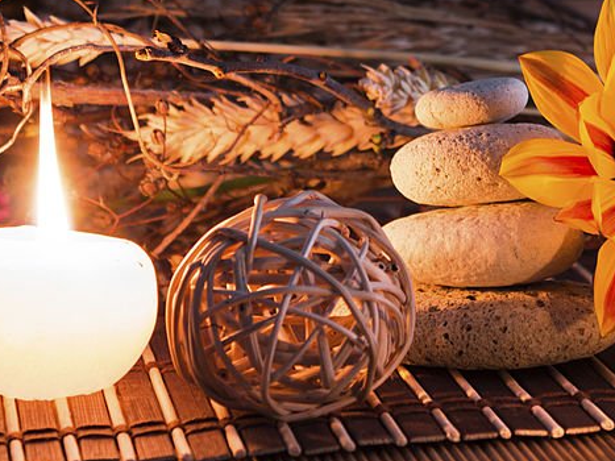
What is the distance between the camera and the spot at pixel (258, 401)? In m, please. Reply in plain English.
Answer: Looking through the camera, the spot at pixel (258, 401) is about 0.562 m away.
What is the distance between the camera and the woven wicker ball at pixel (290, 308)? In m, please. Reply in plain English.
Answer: Looking through the camera, the woven wicker ball at pixel (290, 308) is about 0.553 m away.
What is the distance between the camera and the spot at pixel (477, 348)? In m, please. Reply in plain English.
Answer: Looking through the camera, the spot at pixel (477, 348) is about 0.612 m away.
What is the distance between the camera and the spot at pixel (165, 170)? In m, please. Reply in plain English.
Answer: Looking through the camera, the spot at pixel (165, 170) is about 0.680 m away.
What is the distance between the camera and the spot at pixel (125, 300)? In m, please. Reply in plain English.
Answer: Looking through the camera, the spot at pixel (125, 300) is about 0.574 m away.
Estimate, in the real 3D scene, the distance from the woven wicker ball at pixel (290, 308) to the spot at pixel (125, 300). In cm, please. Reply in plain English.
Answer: As the crow flies, the woven wicker ball at pixel (290, 308) to the spot at pixel (125, 300) is 4.6 cm.
